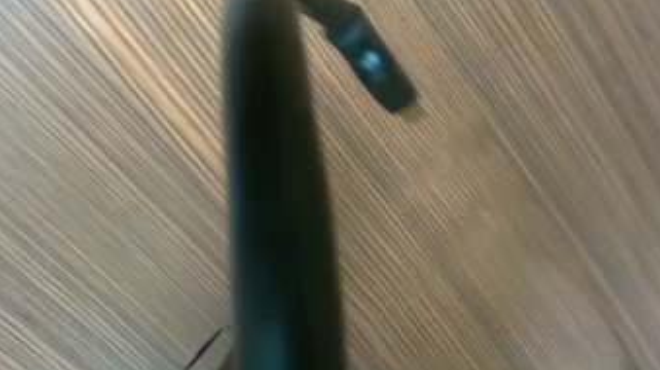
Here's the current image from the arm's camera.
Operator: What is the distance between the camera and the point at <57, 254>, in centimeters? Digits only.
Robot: 22.0
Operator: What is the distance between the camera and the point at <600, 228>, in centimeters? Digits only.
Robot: 29.0
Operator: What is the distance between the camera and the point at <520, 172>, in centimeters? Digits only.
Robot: 26.9
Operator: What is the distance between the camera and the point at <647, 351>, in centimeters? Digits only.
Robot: 32.2
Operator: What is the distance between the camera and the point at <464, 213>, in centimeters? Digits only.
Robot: 26.7
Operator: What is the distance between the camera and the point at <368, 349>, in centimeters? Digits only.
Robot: 27.3
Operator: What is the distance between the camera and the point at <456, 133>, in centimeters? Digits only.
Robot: 25.4
